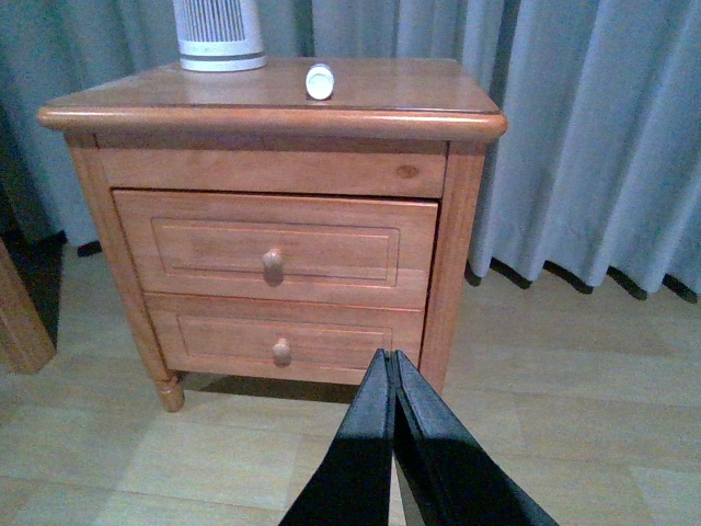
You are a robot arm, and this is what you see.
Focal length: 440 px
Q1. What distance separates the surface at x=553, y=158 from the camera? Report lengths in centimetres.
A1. 87.5 centimetres

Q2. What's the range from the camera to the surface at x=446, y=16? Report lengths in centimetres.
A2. 79.7 centimetres

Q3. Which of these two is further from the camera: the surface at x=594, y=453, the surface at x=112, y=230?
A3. the surface at x=594, y=453

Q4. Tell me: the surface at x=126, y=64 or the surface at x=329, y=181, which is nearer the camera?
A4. the surface at x=329, y=181

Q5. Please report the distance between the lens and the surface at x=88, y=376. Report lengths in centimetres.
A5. 81.1 centimetres

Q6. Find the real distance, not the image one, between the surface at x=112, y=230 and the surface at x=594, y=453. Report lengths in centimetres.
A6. 77.2 centimetres

